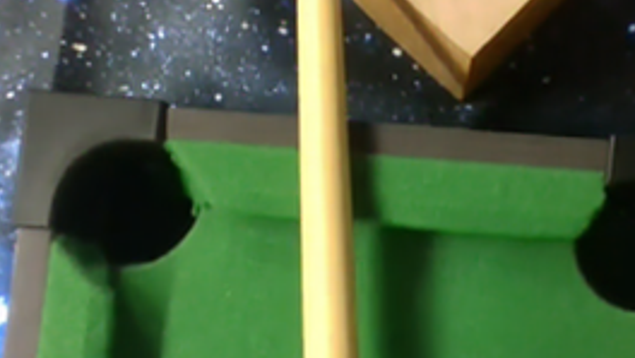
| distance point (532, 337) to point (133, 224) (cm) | 11.8 |
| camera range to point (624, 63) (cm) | 35.5 |
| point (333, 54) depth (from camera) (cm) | 28.3 |
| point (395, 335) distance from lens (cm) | 29.8 |
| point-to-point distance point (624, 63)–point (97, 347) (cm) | 19.1 |
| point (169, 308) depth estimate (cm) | 30.4 |
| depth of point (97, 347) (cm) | 29.0 |
